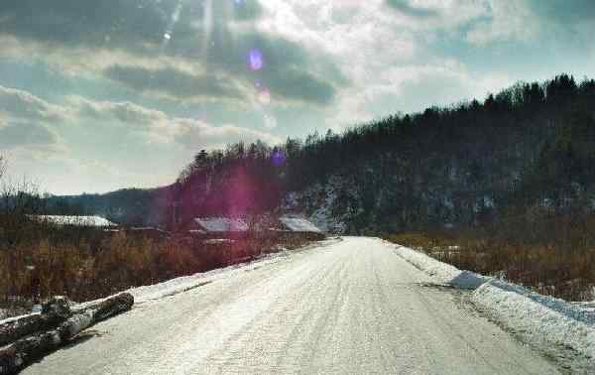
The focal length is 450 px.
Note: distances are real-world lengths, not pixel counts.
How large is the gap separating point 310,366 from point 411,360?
1.15m

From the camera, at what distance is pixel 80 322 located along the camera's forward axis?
20.9 feet

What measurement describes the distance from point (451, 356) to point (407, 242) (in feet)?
143

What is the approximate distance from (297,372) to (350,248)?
106ft

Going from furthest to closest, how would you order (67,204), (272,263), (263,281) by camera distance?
1. (67,204)
2. (272,263)
3. (263,281)

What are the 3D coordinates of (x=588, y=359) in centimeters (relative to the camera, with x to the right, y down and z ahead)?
(337, 199, 518)

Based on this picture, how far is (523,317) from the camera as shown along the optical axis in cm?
740

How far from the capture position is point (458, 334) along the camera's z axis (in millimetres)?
6227

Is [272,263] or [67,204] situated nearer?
[272,263]

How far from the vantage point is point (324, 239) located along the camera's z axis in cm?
7694

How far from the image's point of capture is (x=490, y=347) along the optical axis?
5.56 metres

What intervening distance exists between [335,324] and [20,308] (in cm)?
639

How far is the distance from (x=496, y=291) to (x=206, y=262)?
13.9 metres

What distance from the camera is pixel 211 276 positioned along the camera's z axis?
47.7 ft

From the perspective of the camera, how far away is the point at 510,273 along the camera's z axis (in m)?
15.6

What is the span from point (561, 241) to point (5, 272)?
22.3 m

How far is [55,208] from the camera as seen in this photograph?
62.2 metres

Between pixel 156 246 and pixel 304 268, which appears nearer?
pixel 304 268

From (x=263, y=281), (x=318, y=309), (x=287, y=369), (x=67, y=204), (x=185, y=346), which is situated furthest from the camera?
(x=67, y=204)

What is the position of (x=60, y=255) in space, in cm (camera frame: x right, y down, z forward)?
(-686, 197, 1298)

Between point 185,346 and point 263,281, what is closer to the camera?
point 185,346

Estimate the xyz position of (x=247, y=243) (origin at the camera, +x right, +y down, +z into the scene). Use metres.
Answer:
(-3.59, 4.02, 32.06)

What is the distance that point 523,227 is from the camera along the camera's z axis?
2881cm
